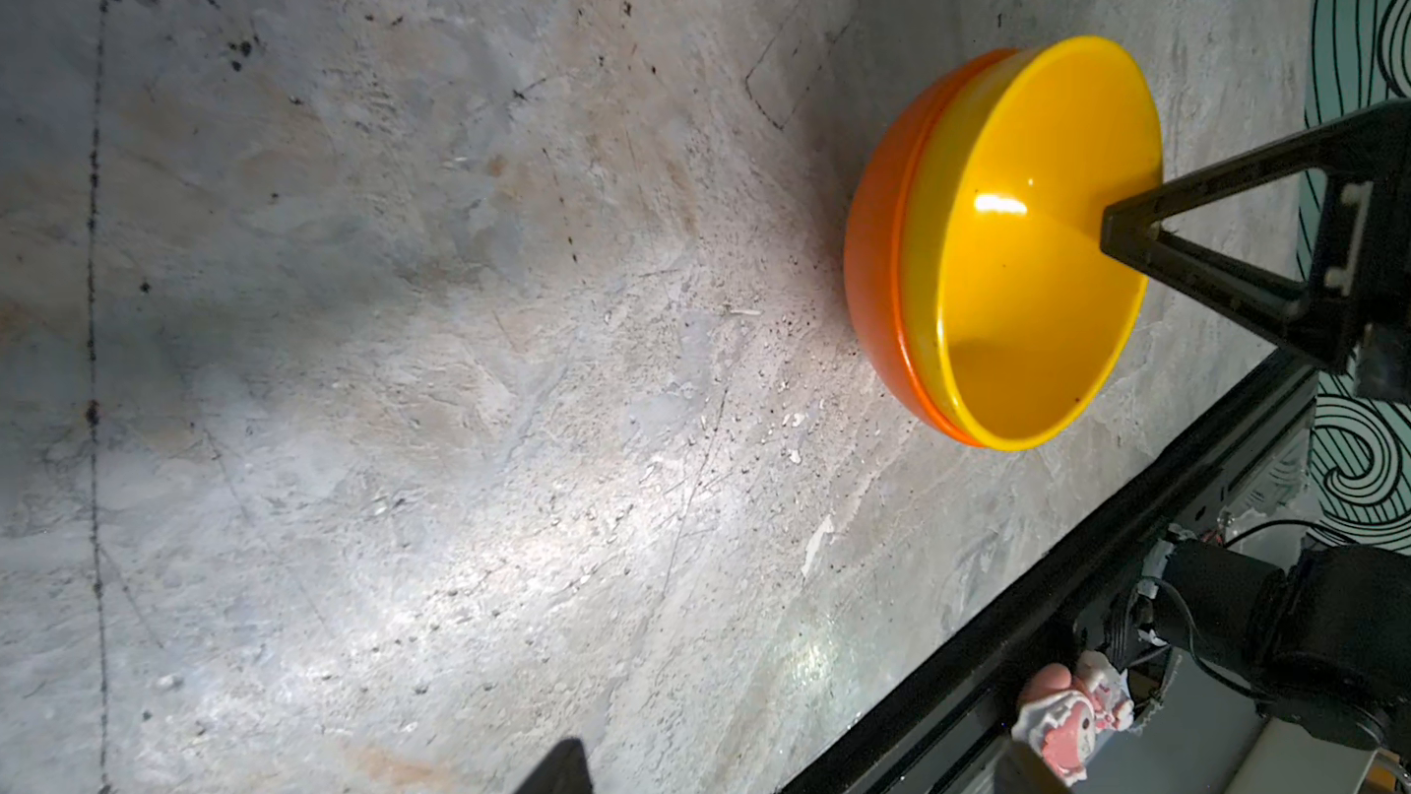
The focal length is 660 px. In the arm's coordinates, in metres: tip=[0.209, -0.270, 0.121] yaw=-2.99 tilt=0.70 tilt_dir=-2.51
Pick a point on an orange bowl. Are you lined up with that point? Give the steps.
Orange bowl: at (873, 232)
Going straight down, the gripper lands at: (537, 531)
Gap right in the image ≈ 0.084 m
Gap up in the image ≈ 0.077 m
Image right, in the arm's axes = (cos(yaw), sin(yaw)) = (cos(-2.99), sin(-2.99)) = (-0.989, -0.151)
Image up, in the arm's axes = (-sin(yaw), cos(yaw)) = (0.151, -0.989)
Move = gap right × image right + gap up × image up = 0.084 × (-0.989, -0.151) + 0.077 × (0.151, -0.989) = (-0.071, -0.089) m
Goal = tip + move = (0.209, -0.270) + (-0.071, -0.089) = (0.138, -0.359) m
Distance to move = √((-0.071)² + (-0.089)²) = 0.114 m
Lined up (within 0.02 m)? 0.114 ≥ 0.02, so no
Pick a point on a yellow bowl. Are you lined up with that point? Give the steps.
Yellow bowl: at (1044, 142)
Going straight down, the gripper lands at: (537, 531)
Gap right in the image ≈ 0.157 m
Gap up in the image ≈ 0.107 m
Image right, in the arm's axes = (cos(yaw), sin(yaw)) = (cos(-2.99), sin(-2.99)) = (-0.989, -0.151)
Image up, in the arm's axes = (-sin(yaw), cos(yaw)) = (0.151, -0.989)
Move = gap right × image right + gap up × image up = 0.157 × (-0.989, -0.151) + 0.107 × (0.151, -0.989) = (-0.139, -0.130) m
Goal = tip + move = (0.209, -0.270) + (-0.139, -0.130) = (0.070, -0.400) m
Distance to move = √((-0.139)² + (-0.130)²) = 0.190 m
Lined up (within 0.02 m)? 0.190 ≥ 0.02, so no
